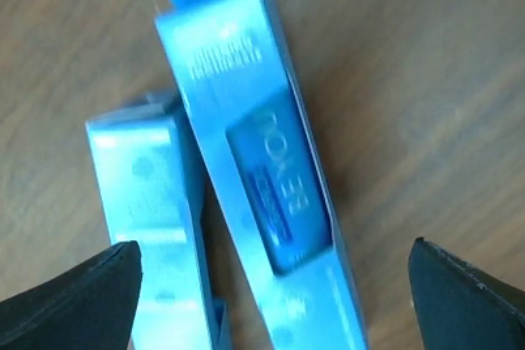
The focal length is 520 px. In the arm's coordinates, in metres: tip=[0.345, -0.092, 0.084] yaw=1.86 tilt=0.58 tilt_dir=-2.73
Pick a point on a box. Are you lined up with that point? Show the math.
Box: pixel (222, 39)
Going straight down, the gripper lands at: (283, 204)
Gap right in the picture ≈ -0.020 m
Gap up in the picture ≈ 0.058 m
Picture right, in the arm's axes = (cos(yaw), sin(yaw)) = (cos(1.86), sin(1.86)) = (-0.285, 0.958)
Picture up, in the arm's axes = (-sin(yaw), cos(yaw)) = (-0.958, -0.285)
Move = gap right × picture right + gap up × picture up = -0.020 × (-0.285, 0.958) + 0.058 × (-0.958, -0.285) = (-0.050, -0.036) m
New position = tip + move = (0.345, -0.092) + (-0.050, -0.036) = (0.295, -0.128) m
Length of the move = √((-0.050)² + (-0.036)²) = 0.062 m
Lined up (within 0.02 m)? 0.062 ≥ 0.02, so no
